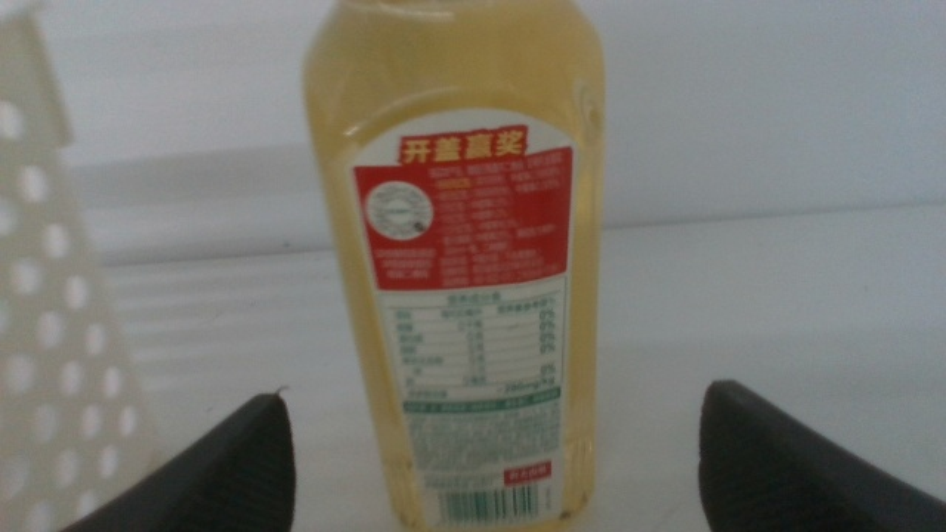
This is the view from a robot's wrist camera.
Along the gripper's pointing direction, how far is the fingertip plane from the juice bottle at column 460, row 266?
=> 2.7cm
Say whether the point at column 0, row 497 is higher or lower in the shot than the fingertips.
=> lower
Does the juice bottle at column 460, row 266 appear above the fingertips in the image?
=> yes
